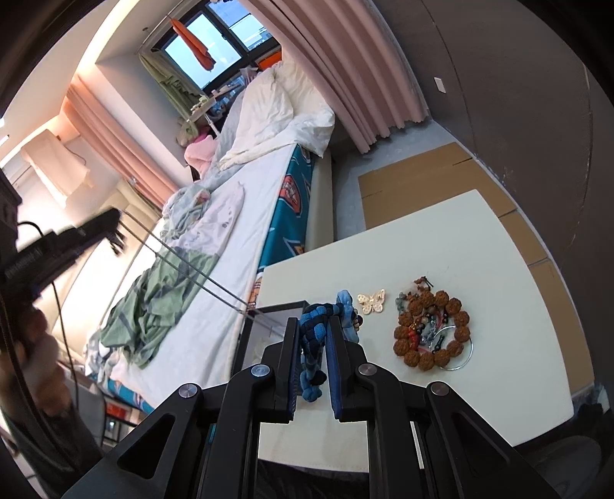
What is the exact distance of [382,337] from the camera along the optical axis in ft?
0.887

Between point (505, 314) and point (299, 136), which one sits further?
point (299, 136)

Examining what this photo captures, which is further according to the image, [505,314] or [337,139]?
[337,139]

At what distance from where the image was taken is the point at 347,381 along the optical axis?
0.220 ft

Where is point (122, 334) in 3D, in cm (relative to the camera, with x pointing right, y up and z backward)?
(-57.7, -25.3, -53.5)

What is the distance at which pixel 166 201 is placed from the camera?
6.934 ft

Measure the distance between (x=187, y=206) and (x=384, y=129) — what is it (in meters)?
1.351

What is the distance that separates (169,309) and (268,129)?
3.667 feet

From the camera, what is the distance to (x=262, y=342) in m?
0.343

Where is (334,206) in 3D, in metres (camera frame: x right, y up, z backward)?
(0.161, 0.253, -1.359)

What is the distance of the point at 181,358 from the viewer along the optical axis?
459mm

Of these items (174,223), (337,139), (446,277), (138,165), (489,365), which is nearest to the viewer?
(489,365)

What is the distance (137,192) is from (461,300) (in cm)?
282.5

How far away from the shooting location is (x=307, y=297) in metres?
0.384

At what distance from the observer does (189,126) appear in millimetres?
1881

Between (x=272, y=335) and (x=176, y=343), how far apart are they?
1.102ft

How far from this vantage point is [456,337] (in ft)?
0.670

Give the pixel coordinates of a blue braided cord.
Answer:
(313, 346)
